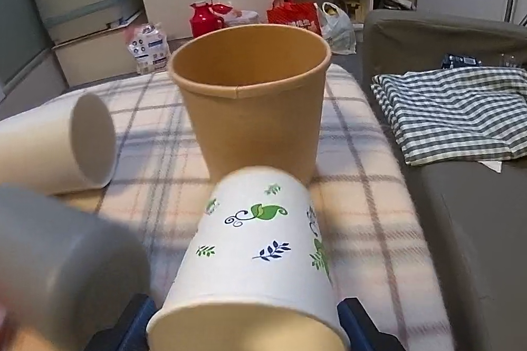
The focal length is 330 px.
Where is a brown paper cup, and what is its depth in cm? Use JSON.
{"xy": [252, 98], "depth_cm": 13.8}
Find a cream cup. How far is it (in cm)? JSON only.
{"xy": [52, 151], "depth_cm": 18.0}
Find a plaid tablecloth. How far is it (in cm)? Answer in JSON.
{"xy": [363, 198], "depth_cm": 19.7}
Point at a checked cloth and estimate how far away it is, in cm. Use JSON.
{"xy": [485, 114], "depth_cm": 50.9}
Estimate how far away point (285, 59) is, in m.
0.182
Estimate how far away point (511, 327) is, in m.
0.303
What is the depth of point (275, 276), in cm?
9.0
